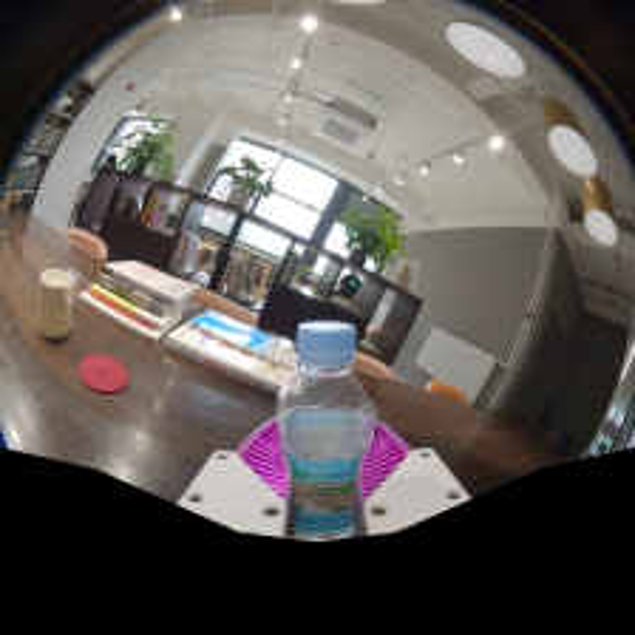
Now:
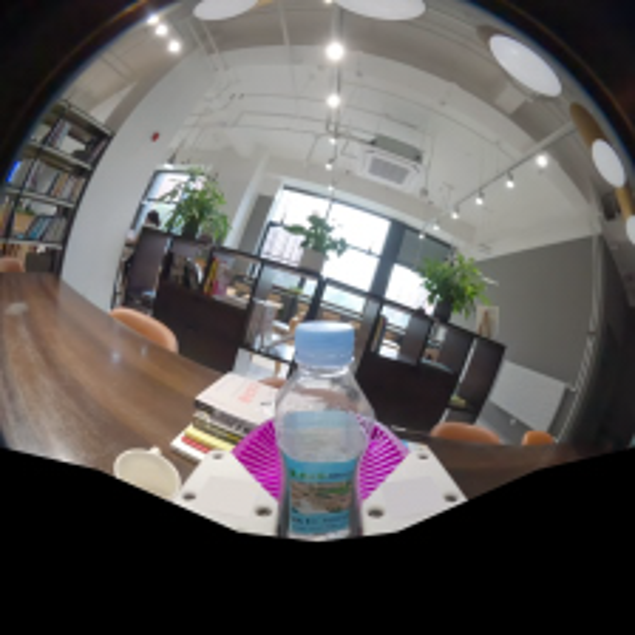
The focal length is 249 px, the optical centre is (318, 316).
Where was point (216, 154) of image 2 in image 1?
[182, 103]
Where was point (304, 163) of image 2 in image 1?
[264, 116]
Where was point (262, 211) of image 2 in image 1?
[214, 158]
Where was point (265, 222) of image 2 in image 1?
[215, 169]
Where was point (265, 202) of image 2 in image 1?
[218, 151]
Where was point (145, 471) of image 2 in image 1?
[58, 277]
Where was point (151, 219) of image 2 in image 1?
[109, 161]
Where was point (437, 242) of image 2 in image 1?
[380, 205]
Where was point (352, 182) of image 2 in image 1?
[307, 140]
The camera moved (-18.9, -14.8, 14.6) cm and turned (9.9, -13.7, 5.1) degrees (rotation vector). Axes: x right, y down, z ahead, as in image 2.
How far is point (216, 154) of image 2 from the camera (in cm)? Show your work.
Same point in image 1: (182, 103)
Lens distortion: too large to triangulate
Depth: about 513.0 cm
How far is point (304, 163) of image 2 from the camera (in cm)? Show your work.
Same point in image 1: (264, 116)
Lens distortion: too large to triangulate
Depth: about 537.4 cm
